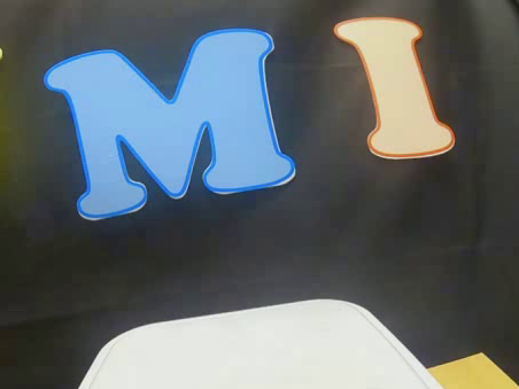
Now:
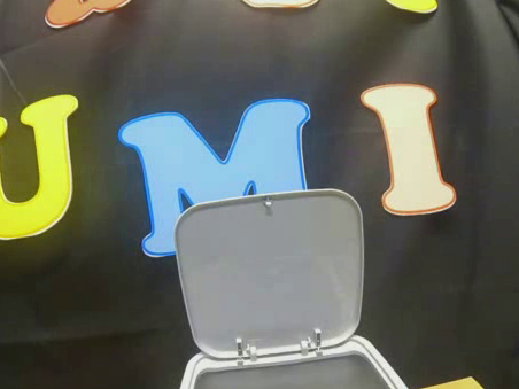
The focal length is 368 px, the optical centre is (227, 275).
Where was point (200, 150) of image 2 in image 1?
[141, 89]
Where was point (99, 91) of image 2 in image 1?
[27, 40]
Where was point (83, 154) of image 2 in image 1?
[8, 108]
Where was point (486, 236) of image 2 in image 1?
[491, 189]
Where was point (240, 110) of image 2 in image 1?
[189, 43]
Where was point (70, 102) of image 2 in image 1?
out of view
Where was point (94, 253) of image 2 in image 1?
[25, 220]
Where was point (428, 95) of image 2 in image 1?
[412, 30]
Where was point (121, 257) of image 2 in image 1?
[55, 223]
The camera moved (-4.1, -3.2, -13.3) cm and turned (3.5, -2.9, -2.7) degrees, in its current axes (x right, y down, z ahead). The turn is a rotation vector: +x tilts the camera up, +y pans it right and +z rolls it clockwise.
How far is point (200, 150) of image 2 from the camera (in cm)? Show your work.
Match in image 1: (141, 89)
Lens distortion: too large to triangulate
Depth ≈ 63.8 cm
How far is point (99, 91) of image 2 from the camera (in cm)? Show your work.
Match in image 1: (27, 40)
Lens distortion: too large to triangulate
Depth ≈ 61.1 cm
